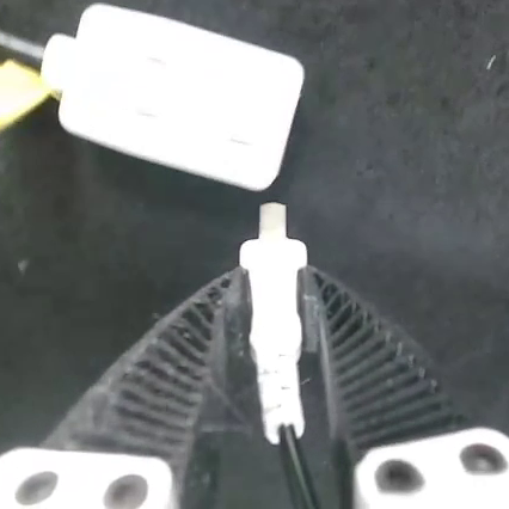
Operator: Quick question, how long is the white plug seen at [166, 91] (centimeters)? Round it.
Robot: 6 cm
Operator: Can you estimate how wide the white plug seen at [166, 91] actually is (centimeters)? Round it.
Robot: 3 cm
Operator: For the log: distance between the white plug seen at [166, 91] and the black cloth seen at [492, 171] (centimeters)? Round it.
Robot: 8 cm
